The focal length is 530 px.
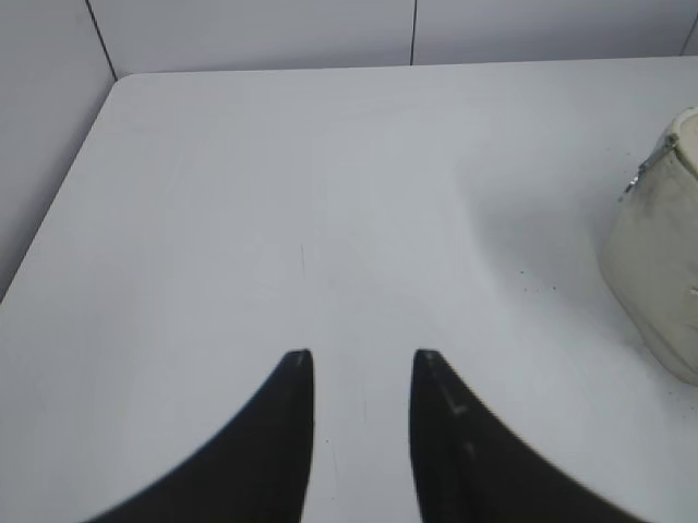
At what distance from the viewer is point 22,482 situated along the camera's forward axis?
0.347 m

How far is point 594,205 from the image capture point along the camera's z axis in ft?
1.689

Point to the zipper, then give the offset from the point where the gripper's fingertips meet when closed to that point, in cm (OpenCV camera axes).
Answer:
(659, 157), offset (20.5, -9.3, 24.3)

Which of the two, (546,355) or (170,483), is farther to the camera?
(546,355)

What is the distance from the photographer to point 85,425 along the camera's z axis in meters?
0.373

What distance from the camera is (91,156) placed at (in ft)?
1.917

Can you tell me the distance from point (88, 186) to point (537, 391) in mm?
460

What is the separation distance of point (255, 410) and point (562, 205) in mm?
485

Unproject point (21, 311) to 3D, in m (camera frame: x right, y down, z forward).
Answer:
(-0.267, 0.055, 0.442)

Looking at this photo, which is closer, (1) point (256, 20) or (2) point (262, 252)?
(2) point (262, 252)

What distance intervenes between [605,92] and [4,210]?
657mm

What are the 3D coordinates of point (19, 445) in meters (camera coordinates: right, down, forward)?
(-0.222, 0.136, 0.364)

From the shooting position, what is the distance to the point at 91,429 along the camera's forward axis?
371mm

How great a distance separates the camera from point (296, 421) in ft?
0.304

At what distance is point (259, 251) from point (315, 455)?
19.3cm

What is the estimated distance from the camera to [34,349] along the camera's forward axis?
417 millimetres

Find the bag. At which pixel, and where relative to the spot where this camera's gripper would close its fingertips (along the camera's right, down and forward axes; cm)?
[659, 274], offset (21.5, -1.4, 26.0)

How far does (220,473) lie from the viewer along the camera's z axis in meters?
0.072

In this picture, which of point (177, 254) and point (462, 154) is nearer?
point (177, 254)
